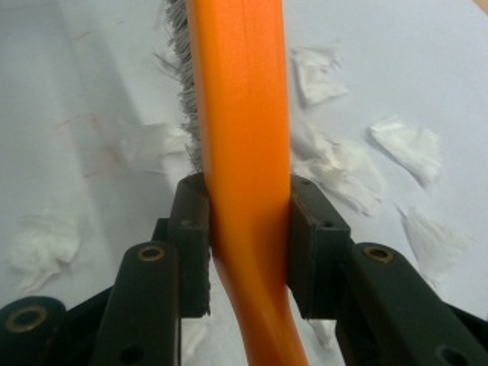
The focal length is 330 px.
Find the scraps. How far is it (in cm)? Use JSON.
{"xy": [404, 145], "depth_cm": 24.2}
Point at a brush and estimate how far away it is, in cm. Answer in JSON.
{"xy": [243, 128], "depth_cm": 8.4}
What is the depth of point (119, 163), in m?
0.209
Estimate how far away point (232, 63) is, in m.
0.081
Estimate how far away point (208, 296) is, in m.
0.080
